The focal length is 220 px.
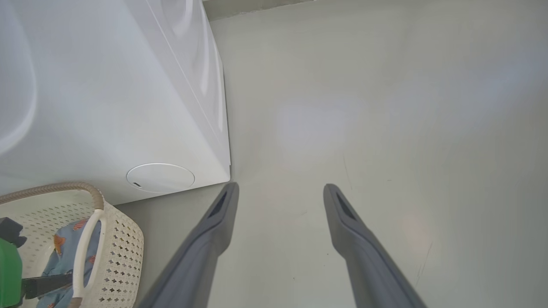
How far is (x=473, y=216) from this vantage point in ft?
1.012

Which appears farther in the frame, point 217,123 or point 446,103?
point 446,103

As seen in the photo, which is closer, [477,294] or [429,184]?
[477,294]

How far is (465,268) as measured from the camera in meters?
0.277

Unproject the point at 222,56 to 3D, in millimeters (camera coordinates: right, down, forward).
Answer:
(-147, -282, 613)

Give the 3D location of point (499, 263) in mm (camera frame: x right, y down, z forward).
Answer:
(307, 150, 272)

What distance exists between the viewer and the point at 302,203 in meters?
0.360

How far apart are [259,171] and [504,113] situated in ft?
1.592

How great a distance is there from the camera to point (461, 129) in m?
0.386

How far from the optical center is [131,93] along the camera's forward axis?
8.26 inches

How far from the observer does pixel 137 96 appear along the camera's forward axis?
8.43 inches

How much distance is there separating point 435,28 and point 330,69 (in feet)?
1.063

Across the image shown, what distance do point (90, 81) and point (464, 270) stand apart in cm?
49.0

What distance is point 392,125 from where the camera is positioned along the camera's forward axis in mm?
413

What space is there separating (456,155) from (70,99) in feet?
1.780

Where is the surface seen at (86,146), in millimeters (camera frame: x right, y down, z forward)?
(-230, -9, 255)

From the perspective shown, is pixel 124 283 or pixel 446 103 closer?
pixel 124 283

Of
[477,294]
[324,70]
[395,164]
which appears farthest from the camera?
[324,70]

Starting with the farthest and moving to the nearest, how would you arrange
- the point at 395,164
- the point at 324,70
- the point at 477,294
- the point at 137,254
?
the point at 324,70 → the point at 395,164 → the point at 137,254 → the point at 477,294

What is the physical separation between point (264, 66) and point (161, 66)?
0.406 metres

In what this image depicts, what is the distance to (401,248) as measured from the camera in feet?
0.991

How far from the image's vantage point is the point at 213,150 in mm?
314

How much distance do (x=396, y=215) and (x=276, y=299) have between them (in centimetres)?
21.8
